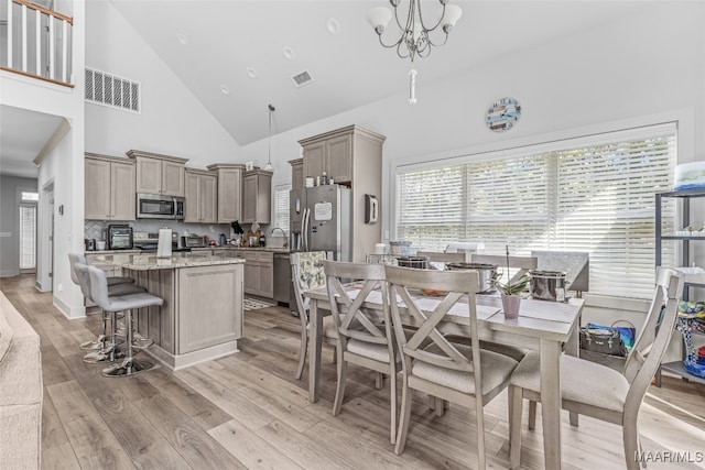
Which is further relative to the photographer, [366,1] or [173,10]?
[173,10]

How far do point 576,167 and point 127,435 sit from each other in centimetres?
426

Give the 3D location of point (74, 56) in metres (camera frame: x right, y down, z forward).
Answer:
(-3.74, -2.40, 4.30)

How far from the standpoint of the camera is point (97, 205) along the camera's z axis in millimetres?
5004

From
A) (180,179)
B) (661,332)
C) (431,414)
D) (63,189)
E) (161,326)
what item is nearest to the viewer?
(661,332)

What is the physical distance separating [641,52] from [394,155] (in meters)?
2.70

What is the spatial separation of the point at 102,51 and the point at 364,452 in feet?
23.8

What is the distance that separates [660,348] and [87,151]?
7.21 metres

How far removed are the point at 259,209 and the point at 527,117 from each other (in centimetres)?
487

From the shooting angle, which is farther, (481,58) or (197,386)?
(481,58)

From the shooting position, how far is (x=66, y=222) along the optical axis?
181 inches

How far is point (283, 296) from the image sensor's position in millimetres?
5078

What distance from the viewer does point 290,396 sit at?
2.33 meters

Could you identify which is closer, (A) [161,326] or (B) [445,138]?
(A) [161,326]

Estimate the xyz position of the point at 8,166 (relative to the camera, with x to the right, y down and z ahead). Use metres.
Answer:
(-7.76, -1.54, 7.22)

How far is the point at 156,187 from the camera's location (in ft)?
18.5

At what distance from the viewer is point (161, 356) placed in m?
2.93

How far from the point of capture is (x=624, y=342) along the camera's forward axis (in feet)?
8.91

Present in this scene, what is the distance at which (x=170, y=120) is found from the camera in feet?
20.7

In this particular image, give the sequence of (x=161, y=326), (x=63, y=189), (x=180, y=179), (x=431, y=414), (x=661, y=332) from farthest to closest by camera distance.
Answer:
1. (x=180, y=179)
2. (x=63, y=189)
3. (x=161, y=326)
4. (x=431, y=414)
5. (x=661, y=332)

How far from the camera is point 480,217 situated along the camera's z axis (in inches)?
152

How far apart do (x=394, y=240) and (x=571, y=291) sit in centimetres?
221

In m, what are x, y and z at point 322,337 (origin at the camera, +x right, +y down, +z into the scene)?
(-0.22, 0.73, 2.28)
